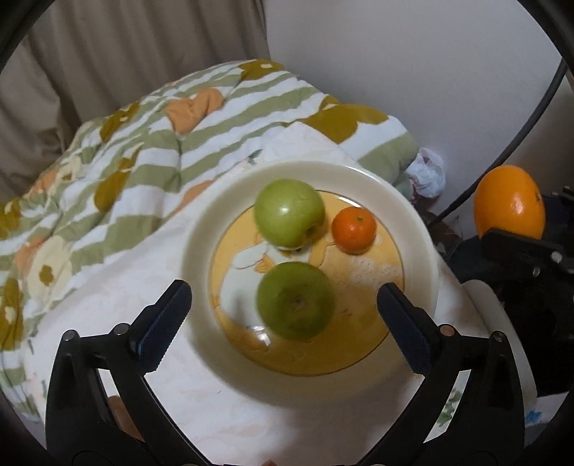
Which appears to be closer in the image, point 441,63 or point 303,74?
point 441,63

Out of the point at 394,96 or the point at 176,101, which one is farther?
the point at 176,101

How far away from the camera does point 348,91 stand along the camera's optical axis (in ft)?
2.352

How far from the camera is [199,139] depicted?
0.575 m

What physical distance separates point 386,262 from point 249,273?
0.380 ft

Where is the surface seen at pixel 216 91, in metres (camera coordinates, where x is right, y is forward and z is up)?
(-0.239, 0.639, 0.436)

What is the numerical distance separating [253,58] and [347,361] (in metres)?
1.388

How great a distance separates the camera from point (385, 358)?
4.73 inches

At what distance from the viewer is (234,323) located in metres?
0.155

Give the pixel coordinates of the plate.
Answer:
(201, 229)

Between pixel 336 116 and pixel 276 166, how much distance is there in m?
0.297

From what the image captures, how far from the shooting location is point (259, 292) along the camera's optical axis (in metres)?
0.127

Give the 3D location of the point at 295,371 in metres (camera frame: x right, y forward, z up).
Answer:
(0.007, 0.133, -0.111)

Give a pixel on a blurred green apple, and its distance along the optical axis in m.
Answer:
[295,300], 0.120 m

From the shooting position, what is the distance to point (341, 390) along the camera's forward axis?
10.8 cm

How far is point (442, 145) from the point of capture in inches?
20.04

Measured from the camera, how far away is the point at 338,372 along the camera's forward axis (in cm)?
12.9

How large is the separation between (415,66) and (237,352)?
718 millimetres

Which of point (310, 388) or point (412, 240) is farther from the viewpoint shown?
point (412, 240)
